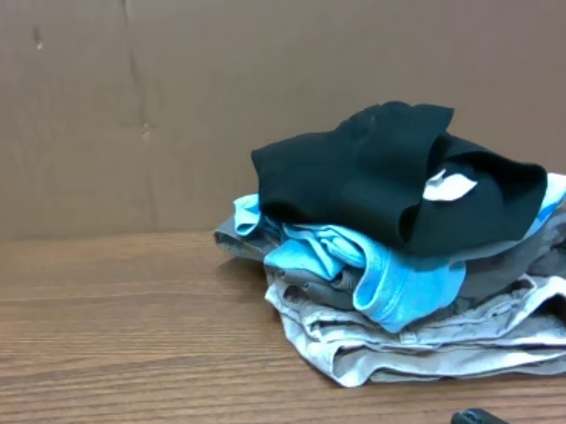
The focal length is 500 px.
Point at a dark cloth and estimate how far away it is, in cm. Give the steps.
Location: (341, 176)
Edges: (276, 143), (539, 206)
Size in the image = √((539 − 276)² + (206 − 143)²) = 270 px
Real size ≈ 20.9 cm
Depth = focal length × real size ÷ size in the image = 500 × 20.9 ÷ 270 = 38.7 cm
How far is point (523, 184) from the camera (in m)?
0.36
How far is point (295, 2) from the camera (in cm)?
50.9
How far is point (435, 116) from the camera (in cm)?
37.7
